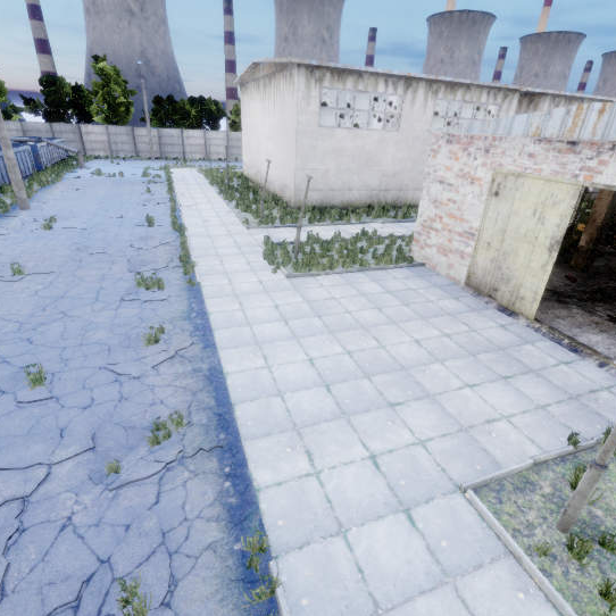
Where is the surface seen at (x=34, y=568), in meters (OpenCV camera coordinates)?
(-3.30, 3.15, 4.44)

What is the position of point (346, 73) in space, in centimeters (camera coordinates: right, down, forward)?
(218, -1347, 2087)

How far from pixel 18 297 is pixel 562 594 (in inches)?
545

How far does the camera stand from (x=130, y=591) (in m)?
4.11

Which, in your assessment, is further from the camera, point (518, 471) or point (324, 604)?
point (518, 471)

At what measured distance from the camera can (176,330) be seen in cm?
957

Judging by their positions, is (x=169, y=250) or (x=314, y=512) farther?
(x=169, y=250)

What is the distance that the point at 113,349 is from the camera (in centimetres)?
853

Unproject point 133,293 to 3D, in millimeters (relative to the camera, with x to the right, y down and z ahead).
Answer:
(-5435, -445, 11415)

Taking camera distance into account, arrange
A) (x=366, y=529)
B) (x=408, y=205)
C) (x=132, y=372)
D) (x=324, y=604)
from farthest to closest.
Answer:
(x=408, y=205) → (x=132, y=372) → (x=366, y=529) → (x=324, y=604)

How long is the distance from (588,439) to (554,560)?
2.93 meters

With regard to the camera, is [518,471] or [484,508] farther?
[518,471]

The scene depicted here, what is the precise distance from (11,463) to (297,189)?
66.0ft

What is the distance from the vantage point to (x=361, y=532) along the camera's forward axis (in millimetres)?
4976

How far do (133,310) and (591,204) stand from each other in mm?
38788

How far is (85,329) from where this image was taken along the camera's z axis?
30.9 ft

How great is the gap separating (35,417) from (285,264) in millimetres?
9257

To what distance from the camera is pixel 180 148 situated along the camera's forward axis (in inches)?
1914

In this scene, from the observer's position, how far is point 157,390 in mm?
7422

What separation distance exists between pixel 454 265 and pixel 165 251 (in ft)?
37.7

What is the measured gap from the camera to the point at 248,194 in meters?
26.8

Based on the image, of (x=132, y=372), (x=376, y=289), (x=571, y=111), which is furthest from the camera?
(x=376, y=289)

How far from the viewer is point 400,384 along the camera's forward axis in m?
7.92
